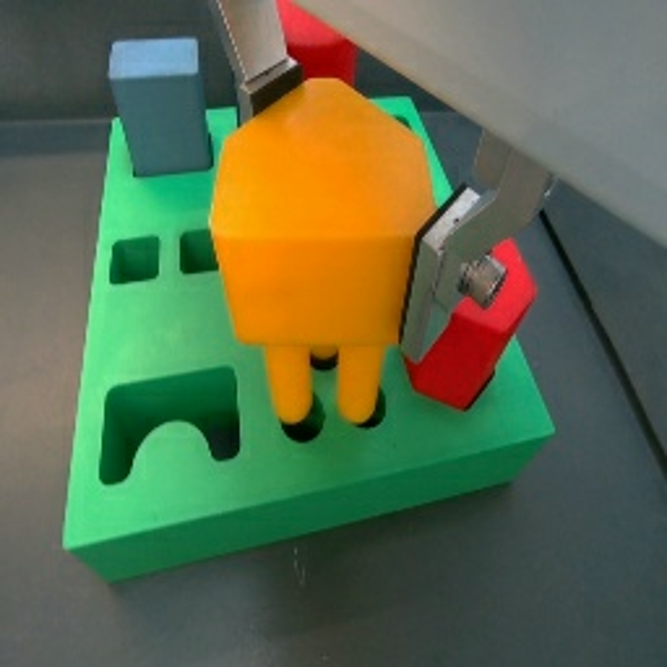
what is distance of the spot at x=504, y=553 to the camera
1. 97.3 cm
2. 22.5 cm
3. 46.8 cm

2

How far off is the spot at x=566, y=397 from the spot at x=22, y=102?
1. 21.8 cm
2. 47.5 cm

2

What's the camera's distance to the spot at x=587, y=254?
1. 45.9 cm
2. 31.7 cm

2

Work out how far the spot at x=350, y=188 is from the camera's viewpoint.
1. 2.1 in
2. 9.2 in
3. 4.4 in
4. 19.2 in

3

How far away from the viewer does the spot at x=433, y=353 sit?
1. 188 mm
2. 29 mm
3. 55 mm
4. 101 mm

1

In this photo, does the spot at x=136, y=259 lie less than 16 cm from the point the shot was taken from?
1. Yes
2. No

2

